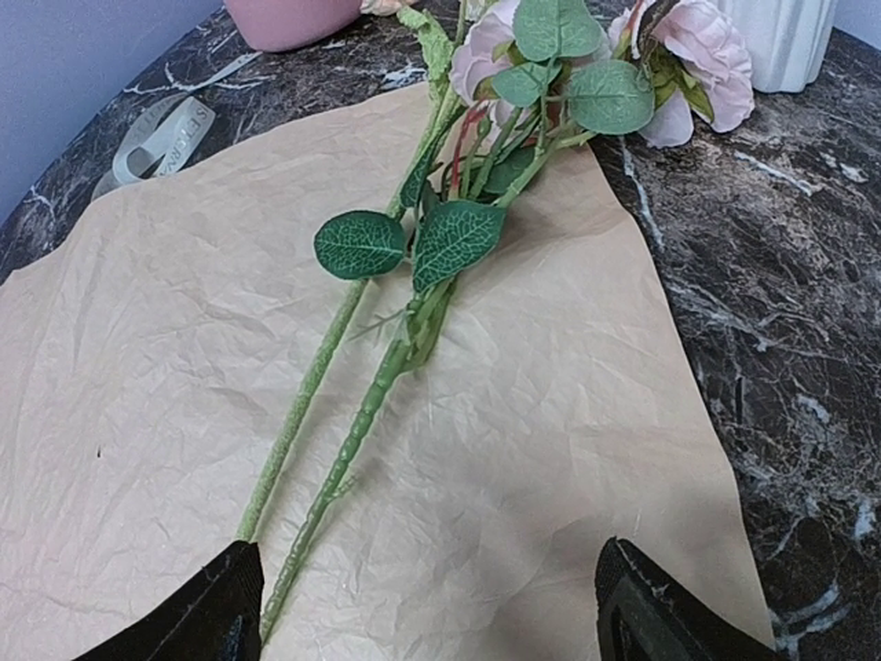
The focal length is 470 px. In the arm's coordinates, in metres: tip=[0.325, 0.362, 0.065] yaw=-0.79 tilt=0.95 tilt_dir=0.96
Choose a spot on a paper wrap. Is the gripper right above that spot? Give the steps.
Paper wrap: at (552, 433)
Spot straight below the gripper: (469, 566)
Error right in the image ≈ 0.030 m
Error up in the image ≈ 0.043 m
Image right, in the arm's axes = (cos(yaw), sin(yaw)) = (cos(-0.79), sin(-0.79)) = (0.704, -0.710)
Image up, in the arm's axes = (-sin(yaw), cos(yaw)) = (0.710, 0.704)
Move = error right × image right + error up × image up = 0.030 × (0.704, -0.710) + 0.043 × (0.710, 0.704) = (0.052, 0.009) m
New position = tip + move = (0.325, 0.362) + (0.052, 0.009) = (0.377, 0.371) m
Length of the move = √(0.052² + 0.009²) = 0.053 m
Lined up (within 0.02 m)? 0.053 ≥ 0.02, so no
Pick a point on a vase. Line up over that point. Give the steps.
Vase: at (273, 26)
Spot straight below the gripper: (469, 566)
Error right in the image ≈ -0.123 m
Error up in the image ≈ 0.337 m
Image right, in the arm's axes = (cos(yaw), sin(yaw)) = (cos(-0.79), sin(-0.79)) = (0.704, -0.710)
Image up, in the arm's axes = (-sin(yaw), cos(yaw)) = (0.710, 0.704)
Move = error right × image right + error up × image up = -0.123 × (0.704, -0.710) + 0.337 × (0.710, 0.704) = (0.153, 0.325) m
New position = tip + move = (0.325, 0.362) + (0.153, 0.325) = (0.478, 0.687) m
Length of the move = √(0.153² + 0.325²) = 0.359 m
Lined up before the move (within 0.02 m)? 0.359 ≥ 0.02, so no
